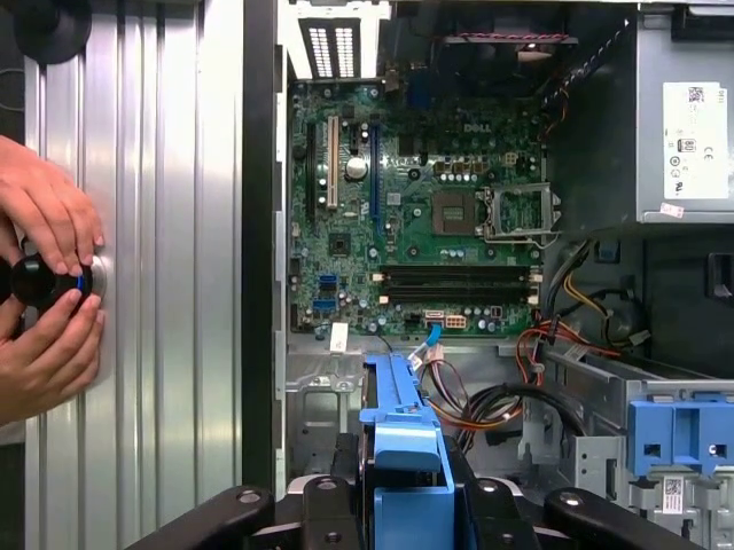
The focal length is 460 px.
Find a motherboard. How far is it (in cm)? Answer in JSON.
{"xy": [424, 214], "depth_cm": 43.7}
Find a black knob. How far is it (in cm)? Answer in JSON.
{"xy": [37, 285], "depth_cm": 40.4}
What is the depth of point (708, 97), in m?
0.298
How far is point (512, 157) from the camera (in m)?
0.427
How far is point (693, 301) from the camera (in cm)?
37.7
